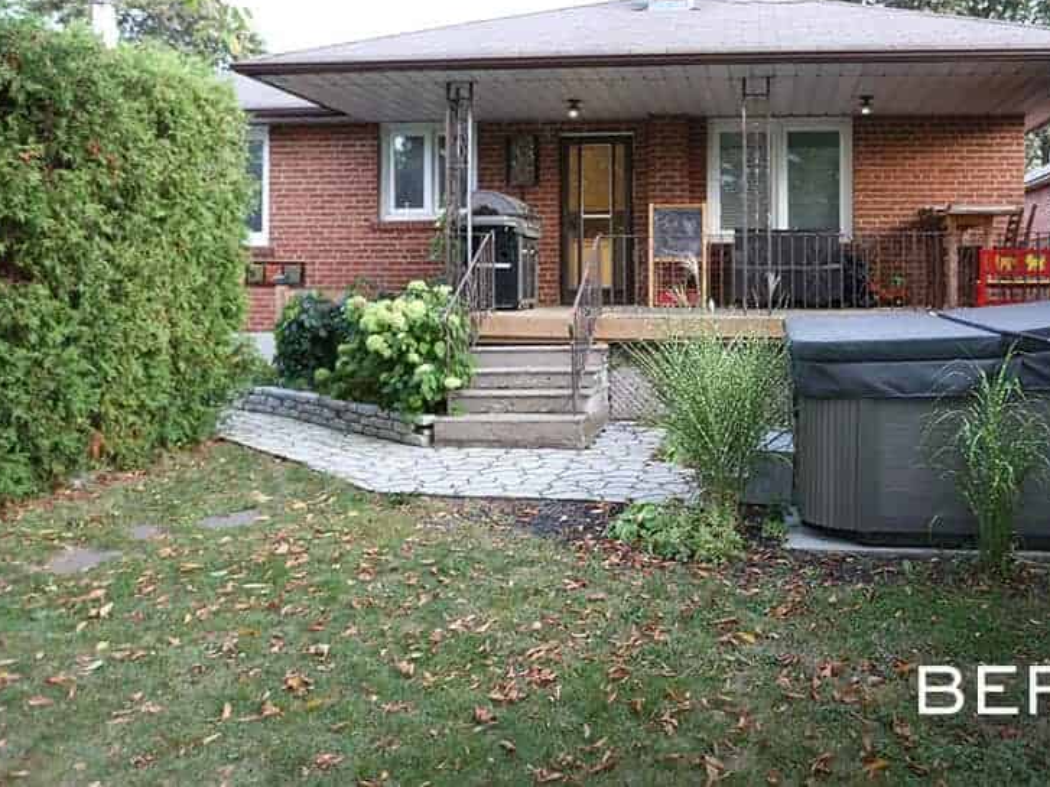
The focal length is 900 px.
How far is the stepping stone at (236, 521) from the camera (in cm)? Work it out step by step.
Edges: (199, 526), (265, 515)
Physical span ≈ 33.9 cm
Span in pixels = √((265 − 199)² + (526 − 515)²) = 67 px
Depth = focal length × physical span / span in pixels = 900 × 33.9 / 67 = 455.4 cm
